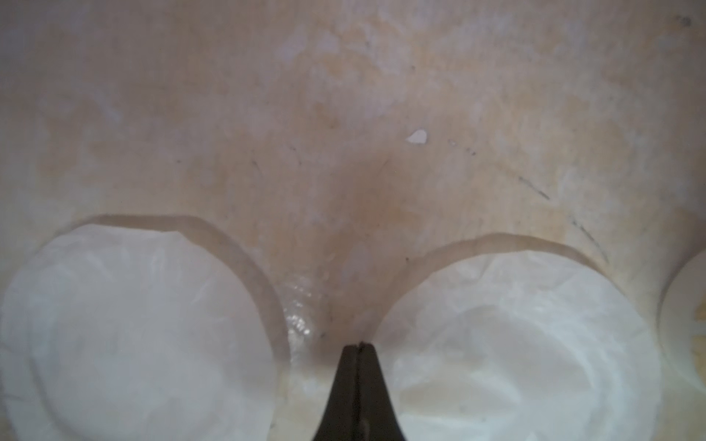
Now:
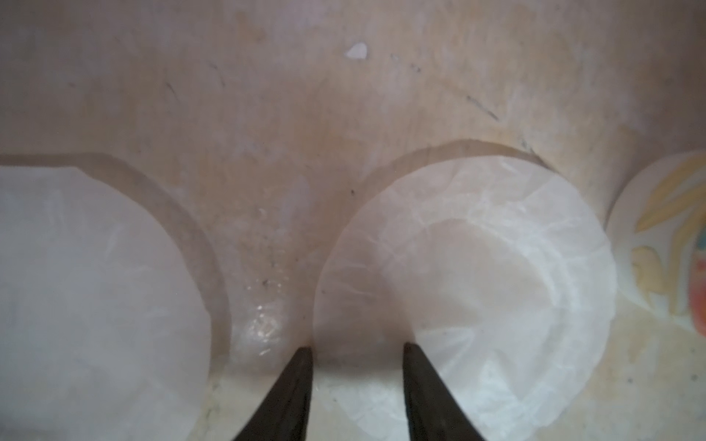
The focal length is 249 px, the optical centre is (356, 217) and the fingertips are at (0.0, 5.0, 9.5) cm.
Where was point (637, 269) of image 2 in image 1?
[696, 357]
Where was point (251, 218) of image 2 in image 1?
[315, 277]
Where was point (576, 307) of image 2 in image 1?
[618, 391]
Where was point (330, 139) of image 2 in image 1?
[389, 211]
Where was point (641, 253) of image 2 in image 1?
[700, 341]
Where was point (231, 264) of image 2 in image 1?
[295, 316]
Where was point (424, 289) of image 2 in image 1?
[459, 371]
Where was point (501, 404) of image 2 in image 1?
out of view
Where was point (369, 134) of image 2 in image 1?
[425, 208]
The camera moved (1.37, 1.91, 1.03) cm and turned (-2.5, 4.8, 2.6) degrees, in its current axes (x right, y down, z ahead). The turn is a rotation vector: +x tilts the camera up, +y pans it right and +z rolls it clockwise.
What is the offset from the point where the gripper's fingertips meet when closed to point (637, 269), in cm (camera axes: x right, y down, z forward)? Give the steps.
Match in image 1: (696, 357)
Lens distortion: small, but non-square pixels can throw off triangulation
Depth by eye ≈ 8.9 cm
Right of the camera = (x − centre x) × depth / focal length = (637 − 356) × 8.9 / 249 = 10.0 cm
Down from the camera = (y − centre y) × depth / focal length = (269 − 217) × 8.9 / 249 = 1.9 cm
Offset = (right, down, depth) − fingertips = (10.0, 1.9, 8.9) − (0.0, 5.0, 9.5) = (10.0, -3.1, -0.6) cm
Between the fingers? no
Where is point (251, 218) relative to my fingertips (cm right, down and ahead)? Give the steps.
Match in image 1: (315, 277)
Lens distortion: small
Corrected for the turn = (315, 277) rotated by (2.5, -4.8, -2.6) degrees = (296, 269)
Parallax in y = 269 − 218 = 51 px
Pixels from centre = 269 − 217 = 52 px
Depth = (focal length × move down − pixels from centre × move ahead) / parallax = (249 × 1.91 − 52 × 1.03) / 51 = (475.59 − 53.56) / 51 = 422.03 / 51 = 8.3 cm
Right of the camera = (x − centre x) × depth / focal length = (251 − 356) × 8.3 / 249 = -3.5 cm
Down from the camera = (y − centre y) × depth / focal length = (218 − 217) × 8.3 / 249 = 0.0 cm
Offset = (right, down, depth) − fingertips = (-3.5, 0.0, 8.3) − (0.0, 5.0, 9.5) = (-3.5, -5.0, -1.2) cm
Between the fingers? no
